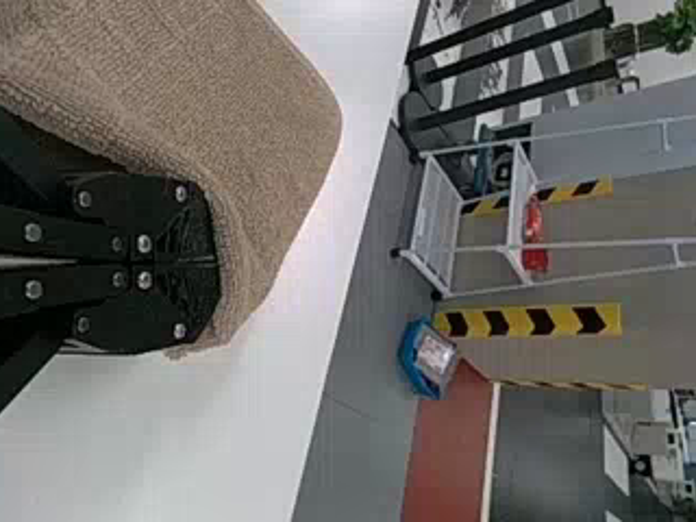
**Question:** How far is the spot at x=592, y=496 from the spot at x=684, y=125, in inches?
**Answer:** ~162.8in

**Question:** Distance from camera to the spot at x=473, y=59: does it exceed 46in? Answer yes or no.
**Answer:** Yes

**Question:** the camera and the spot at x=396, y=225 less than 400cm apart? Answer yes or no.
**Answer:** Yes

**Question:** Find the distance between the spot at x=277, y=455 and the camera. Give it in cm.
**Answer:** ~29.3cm

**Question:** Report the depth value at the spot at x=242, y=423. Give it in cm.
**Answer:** ~27.4cm

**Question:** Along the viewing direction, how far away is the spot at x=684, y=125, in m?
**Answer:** ~1.790m

